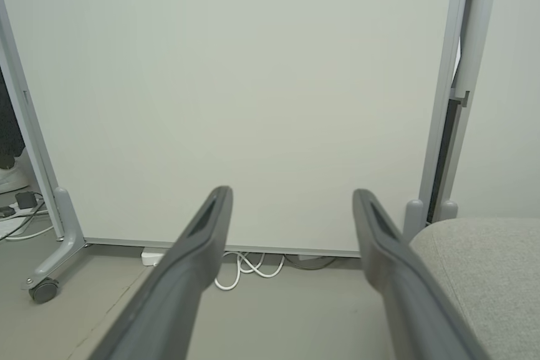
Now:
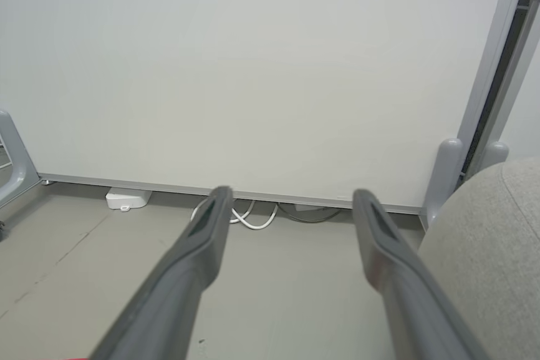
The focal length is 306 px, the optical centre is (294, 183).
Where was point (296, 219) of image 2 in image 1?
[300, 267]
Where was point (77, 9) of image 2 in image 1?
[135, 117]
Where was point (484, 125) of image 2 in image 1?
[437, 189]
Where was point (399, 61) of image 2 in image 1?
[369, 148]
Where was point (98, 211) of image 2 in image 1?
[135, 268]
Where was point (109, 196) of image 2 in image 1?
[144, 254]
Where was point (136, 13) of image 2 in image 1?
[180, 120]
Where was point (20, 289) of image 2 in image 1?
[79, 335]
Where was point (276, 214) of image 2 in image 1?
[283, 264]
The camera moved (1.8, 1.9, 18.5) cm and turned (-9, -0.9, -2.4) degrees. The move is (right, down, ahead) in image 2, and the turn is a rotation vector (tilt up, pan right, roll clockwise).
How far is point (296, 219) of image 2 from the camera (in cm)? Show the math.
Same point in image 1: (300, 267)
Lens distortion: small
Without the rotation = (300, 267) rotated by (9, 0.9, 2.4) degrees = (302, 217)
Parallax in x = 302 − 296 = 6 px, too small to triangulate
Estimated depth ≈ 73.6 cm
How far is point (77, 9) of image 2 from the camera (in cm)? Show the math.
Same point in image 1: (135, 117)
Lens distortion: too large to triangulate
Estimated depth ≈ 52.2 cm
